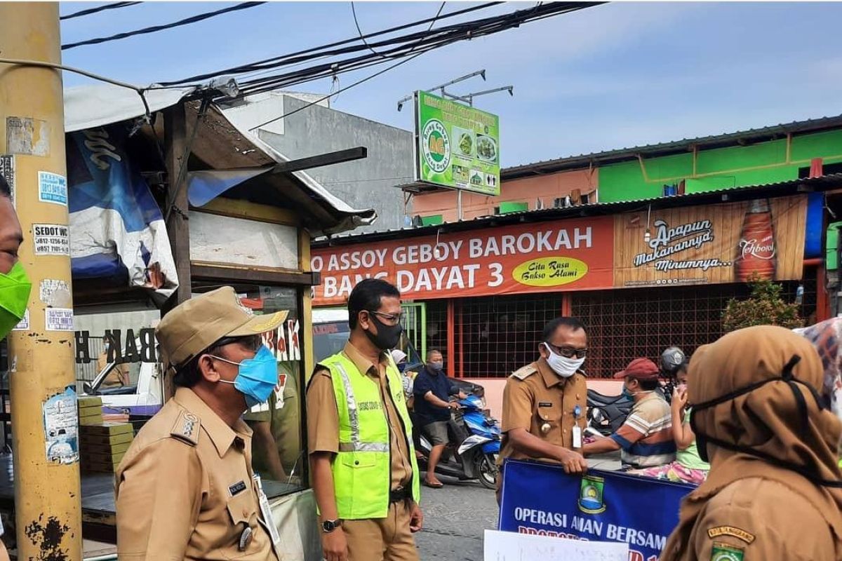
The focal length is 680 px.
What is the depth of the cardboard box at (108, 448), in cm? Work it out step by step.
Endpoints: (79, 450), (128, 447)
True span ≈ 35.7 cm
Span in the image = √((128 - 79)² + (450 - 447)²) = 49 px
Distance from the camera = focal length × true span / span in the image = 680 × 35.7 / 49 = 495.4 cm
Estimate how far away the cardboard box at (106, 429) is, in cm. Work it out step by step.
Endpoints: (79, 428), (133, 428)
True span ≈ 39.6 cm
Span in the image = 133 - 79 = 54 px
Distance from the camera = focal length × true span / span in the image = 680 × 39.6 / 54 = 498.7 cm
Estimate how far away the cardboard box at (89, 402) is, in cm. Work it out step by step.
Endpoints: (77, 402), (101, 400)
True span ≈ 19.1 cm
Span in the image = √((101 - 77)² + (402 - 400)²) = 24 px
Distance from the camera = focal length × true span / span in the image = 680 × 19.1 / 24 = 541.2 cm
